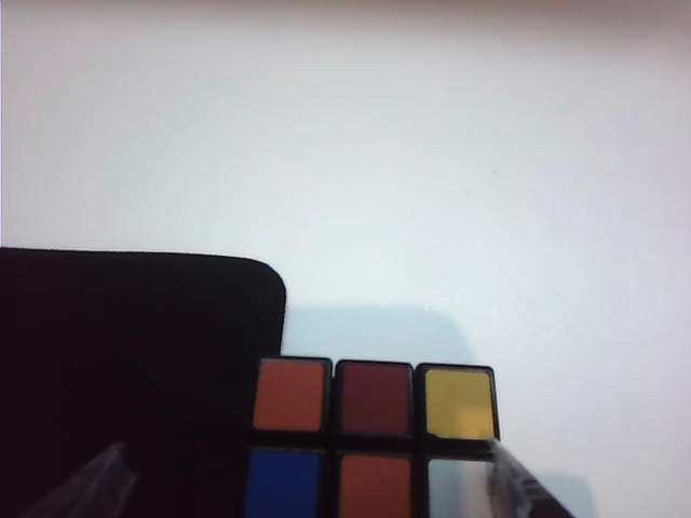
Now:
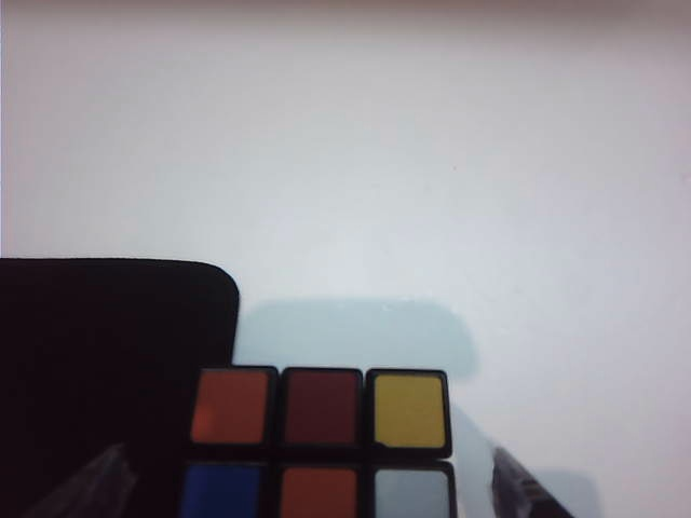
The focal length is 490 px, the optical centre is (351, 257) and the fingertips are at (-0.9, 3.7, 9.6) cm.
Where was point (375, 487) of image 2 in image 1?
[428, 476]
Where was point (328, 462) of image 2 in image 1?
[383, 451]
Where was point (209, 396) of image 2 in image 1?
[270, 385]
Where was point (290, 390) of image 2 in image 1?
[345, 381]
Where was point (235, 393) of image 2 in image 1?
[294, 382]
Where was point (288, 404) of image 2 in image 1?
[344, 394]
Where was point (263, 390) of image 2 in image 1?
[320, 380]
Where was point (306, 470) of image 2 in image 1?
[363, 458]
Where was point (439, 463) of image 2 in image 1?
[489, 454]
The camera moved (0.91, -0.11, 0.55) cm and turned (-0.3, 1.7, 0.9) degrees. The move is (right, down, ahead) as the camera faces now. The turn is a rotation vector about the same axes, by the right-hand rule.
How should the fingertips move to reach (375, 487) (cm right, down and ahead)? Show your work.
Same point in image 1: (428, 476)
Lens distortion: small
Without the rotation = (428, 476) rotated by (0.3, -1.7, -0.9) degrees = (416, 471)
Parallax in x = 416 - 375 = 41 px
Pixels from centre = 416 - 351 = 65 px
Depth = (focal length · move right - pixels from centre · move ahead) / parallax = (490 · 0.91 - 65 · 0.55) / 41 = (445.9 - 35.75) / 41 = 410.15 / 41 = 10.0 cm
Right of the camera = (x - centre x) · depth / focal length = (375 - 351) · 10.0 / 490 = 0.5 cm
Down from the camera = (y - centre y) · depth / focal length = (487 - 257) · 10.0 / 490 = 4.7 cm
From the fingertips = (right, down, depth) - fingertips = (0.5, 4.7, 10.0) - (-0.9, 3.7, 9.6) = (1.4, 1.0, 0.4) cm
Between the fingers? maybe
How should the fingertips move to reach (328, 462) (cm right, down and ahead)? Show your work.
Same point in image 1: (383, 451)
Lens distortion: small
Without the rotation = (383, 451) rotated by (0.3, -1.7, -0.9) degrees = (371, 447)
Parallax in x = 371 - 328 = 43 px
Pixels from centre = 371 - 351 = 20 px
Depth = (focal length · move right - pixels from centre · move ahead) / parallax = (490 · 0.91 - 20 · 0.55) / 43 = (445.9 - 11) / 43 = 434.9 / 43 = 10.1 cm
Right of the camera = (x - centre x) · depth / focal length = (328 - 351) · 10.1 / 490 = -0.5 cm
Down from the camera = (y - centre y) · depth / focal length = (462 - 257) · 10.1 / 490 = 4.2 cm
From the fingertips = (right, down, depth) - fingertips = (-0.5, 4.2, 10.1) - (-0.9, 3.7, 9.6) = (0.4, 0.5, 0.5) cm
Between the fingers? yes
